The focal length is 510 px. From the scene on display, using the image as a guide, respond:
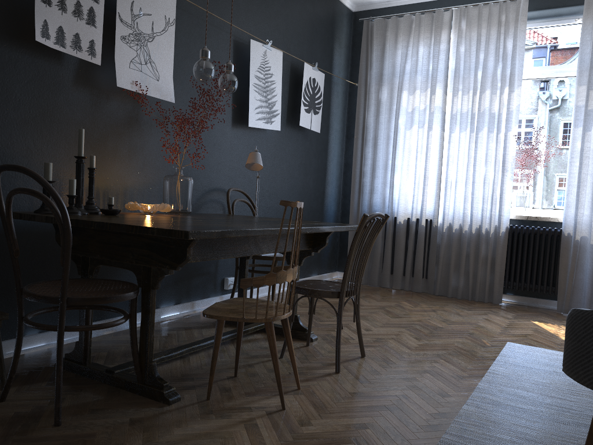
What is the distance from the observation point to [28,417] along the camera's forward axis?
189 centimetres

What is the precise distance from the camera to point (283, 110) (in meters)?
4.57

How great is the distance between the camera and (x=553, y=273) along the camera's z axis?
457 centimetres

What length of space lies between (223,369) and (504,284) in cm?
324

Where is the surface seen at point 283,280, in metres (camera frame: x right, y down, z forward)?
(-0.05, 0.20, 2.09)

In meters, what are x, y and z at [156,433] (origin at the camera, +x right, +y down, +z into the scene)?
(-0.50, 0.72, 1.82)

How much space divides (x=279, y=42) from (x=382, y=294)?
249 centimetres

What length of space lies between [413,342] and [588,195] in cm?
234

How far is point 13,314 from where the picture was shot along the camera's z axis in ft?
8.41

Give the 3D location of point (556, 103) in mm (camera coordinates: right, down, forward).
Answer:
(2457, -1201, 4848)

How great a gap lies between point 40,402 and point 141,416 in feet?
1.39

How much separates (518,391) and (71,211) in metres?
2.25

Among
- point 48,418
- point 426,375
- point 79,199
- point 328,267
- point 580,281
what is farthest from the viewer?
point 328,267

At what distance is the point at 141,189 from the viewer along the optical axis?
322 centimetres

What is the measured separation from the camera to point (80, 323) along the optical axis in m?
2.35

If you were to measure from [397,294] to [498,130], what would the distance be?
1784mm

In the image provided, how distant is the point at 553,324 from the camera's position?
4.05 m

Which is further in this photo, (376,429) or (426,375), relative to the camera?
(426,375)

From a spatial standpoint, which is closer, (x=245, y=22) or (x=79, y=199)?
(x=79, y=199)

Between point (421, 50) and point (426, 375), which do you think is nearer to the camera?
point (426, 375)

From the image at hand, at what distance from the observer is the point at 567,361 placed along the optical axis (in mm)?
1603

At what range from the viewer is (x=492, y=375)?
106 inches

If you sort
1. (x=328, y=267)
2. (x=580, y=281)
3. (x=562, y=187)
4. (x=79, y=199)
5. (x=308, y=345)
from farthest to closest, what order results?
(x=328, y=267), (x=562, y=187), (x=580, y=281), (x=308, y=345), (x=79, y=199)
